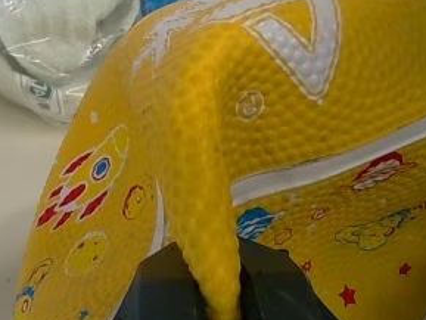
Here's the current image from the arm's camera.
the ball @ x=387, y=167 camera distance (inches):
5
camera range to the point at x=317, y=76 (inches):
4
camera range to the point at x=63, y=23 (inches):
13
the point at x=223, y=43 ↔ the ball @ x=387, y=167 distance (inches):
2
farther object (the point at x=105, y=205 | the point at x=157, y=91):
point at x=105, y=205
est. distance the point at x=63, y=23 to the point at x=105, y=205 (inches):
9
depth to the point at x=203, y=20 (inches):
4
